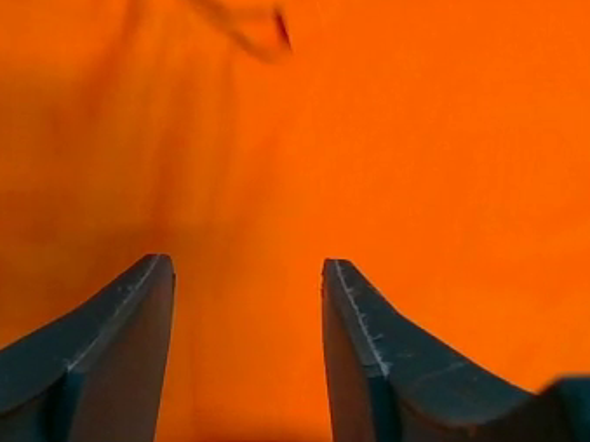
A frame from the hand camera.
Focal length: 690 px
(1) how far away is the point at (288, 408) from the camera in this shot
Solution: ~27.0 centimeters.
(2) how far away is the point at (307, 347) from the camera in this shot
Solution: ~26.4 centimeters.
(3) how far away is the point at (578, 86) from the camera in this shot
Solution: ~26.7 centimeters.
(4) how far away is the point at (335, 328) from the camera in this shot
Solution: ~11.9 centimeters.
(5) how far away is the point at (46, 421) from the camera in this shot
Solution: ~7.1 centimeters.
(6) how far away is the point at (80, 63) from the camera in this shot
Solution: ~20.2 centimeters.
